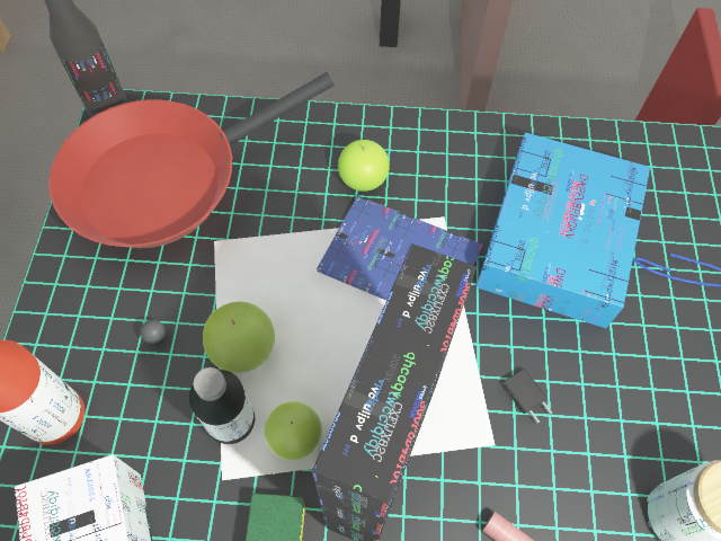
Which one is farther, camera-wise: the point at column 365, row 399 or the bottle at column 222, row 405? the bottle at column 222, row 405
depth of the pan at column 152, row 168 0.946 m
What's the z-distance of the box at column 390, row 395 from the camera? 0.491 m
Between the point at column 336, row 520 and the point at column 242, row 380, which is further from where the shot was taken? the point at column 242, row 380
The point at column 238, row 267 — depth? 0.877 m
